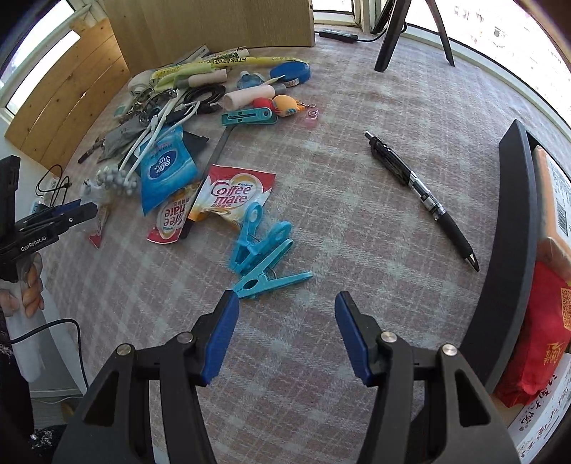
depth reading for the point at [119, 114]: 280mm
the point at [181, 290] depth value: 164mm
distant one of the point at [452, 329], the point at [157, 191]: the point at [157, 191]
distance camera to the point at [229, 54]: 264mm
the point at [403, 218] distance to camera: 147mm
